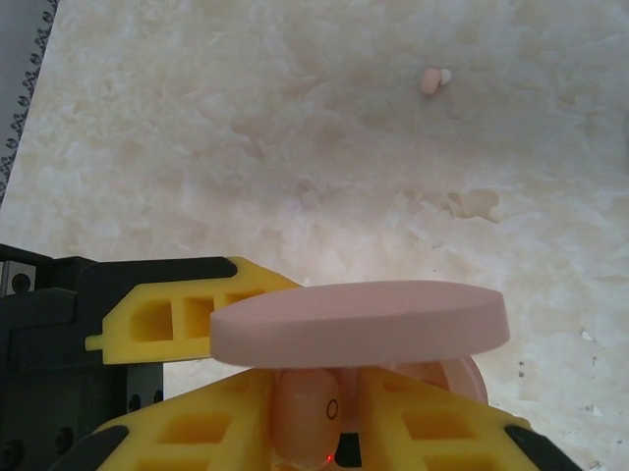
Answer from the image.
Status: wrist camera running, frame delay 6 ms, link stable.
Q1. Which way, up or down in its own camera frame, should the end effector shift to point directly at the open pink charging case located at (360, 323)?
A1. up

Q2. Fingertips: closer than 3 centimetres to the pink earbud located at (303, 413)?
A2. Yes.

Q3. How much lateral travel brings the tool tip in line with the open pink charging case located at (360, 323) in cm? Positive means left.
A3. -0.6

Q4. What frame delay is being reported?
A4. 6 ms

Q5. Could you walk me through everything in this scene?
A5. A gripper with yellow and black fingers is at the bottom of the view, with a smooth pink object that has a flat rounded part right by its fingers. Beneath is a pale, cream-coloured surface with a marbled look, and a tiny pink and white item lies on it farther away. A strip of grey with a dark decorative border shows in the upper left corner.

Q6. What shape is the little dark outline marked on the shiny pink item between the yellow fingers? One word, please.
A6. Oval

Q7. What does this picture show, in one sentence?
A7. It shows a yellow and black gripper with a pink object at its fingers, above a cream marbled surface where a small pink and white item is lying.

